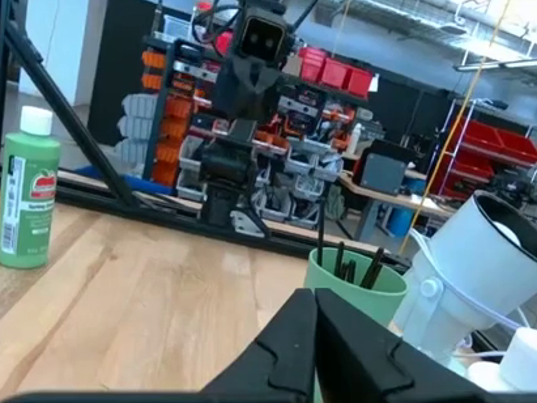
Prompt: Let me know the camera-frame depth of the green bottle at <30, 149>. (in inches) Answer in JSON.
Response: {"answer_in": 15.4}

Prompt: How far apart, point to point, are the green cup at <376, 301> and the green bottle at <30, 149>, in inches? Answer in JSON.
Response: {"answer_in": 13.2}

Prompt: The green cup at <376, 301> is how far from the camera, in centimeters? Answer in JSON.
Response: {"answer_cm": 32.4}

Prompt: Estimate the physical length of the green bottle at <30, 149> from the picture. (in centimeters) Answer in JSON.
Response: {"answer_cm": 16.2}

